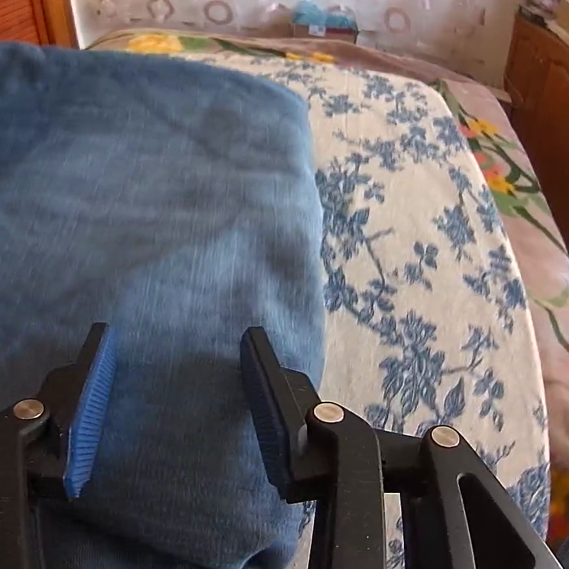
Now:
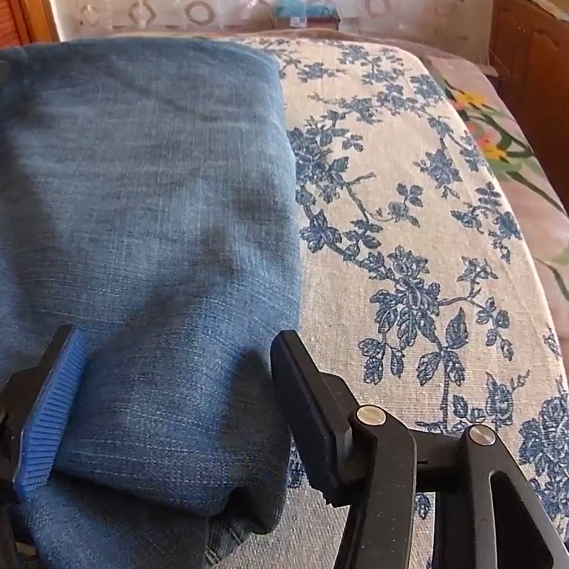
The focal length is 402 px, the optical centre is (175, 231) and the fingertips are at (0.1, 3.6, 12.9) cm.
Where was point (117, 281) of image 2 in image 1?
[147, 326]
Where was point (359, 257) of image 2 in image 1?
[373, 320]
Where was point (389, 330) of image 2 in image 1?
[393, 396]
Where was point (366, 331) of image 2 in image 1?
[372, 397]
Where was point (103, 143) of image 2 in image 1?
[136, 183]
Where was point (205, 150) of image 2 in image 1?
[240, 199]
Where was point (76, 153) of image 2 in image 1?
[107, 193]
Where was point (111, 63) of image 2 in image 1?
[142, 86]
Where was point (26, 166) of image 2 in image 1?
[50, 200]
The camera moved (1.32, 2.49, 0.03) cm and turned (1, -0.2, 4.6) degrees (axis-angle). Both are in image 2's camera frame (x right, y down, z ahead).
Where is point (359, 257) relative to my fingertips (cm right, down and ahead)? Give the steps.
Match in image 1: (373, 320)
Lens distortion: too large to triangulate
Depth ≈ 16.4 cm
Right of the camera ≈ 8.2 cm
Down from the camera ≈ 1.1 cm
Offset = (right, down, depth) − fingertips = (8.2, 1.1, 16.4) − (0.1, 3.6, 12.9) = (8.1, -2.5, 3.5) cm
Would closing now pinch that exact spot? no
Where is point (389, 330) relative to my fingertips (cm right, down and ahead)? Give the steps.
Match in image 1: (393, 396)
Lens distortion: too large to triangulate
Depth ≈ 13.5 cm
Right of the camera ≈ 8.2 cm
Down from the camera ≈ 3.8 cm
Offset = (right, down, depth) − fingertips = (8.2, 3.8, 13.5) − (0.1, 3.6, 12.9) = (8.1, 0.2, 0.6) cm
Would closing now pinch that exact spot? no
